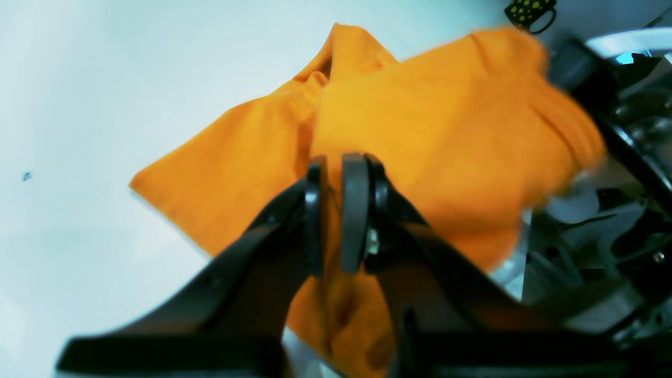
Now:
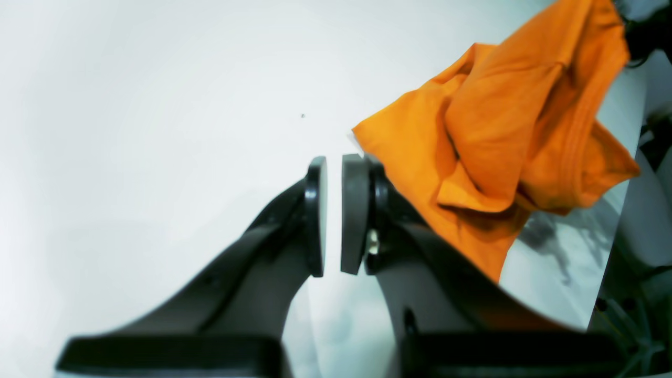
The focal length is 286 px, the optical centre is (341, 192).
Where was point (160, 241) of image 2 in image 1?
out of view
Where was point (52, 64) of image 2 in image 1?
out of view
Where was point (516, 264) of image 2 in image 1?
hidden
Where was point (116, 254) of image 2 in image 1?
out of view
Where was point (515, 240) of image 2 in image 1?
hidden
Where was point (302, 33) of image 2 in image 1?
[41, 21]
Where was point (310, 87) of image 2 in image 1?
[53, 118]
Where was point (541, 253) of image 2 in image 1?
hidden
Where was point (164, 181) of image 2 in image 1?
out of view
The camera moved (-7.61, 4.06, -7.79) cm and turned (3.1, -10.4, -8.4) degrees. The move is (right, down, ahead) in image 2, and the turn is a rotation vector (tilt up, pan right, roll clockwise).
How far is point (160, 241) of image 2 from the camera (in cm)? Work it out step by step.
Same point in image 1: out of view, so can't triangulate
Depth ≈ 15.5 cm
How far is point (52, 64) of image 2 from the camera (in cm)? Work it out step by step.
Same point in image 1: out of view, so can't triangulate
Depth ≈ 15.9 cm
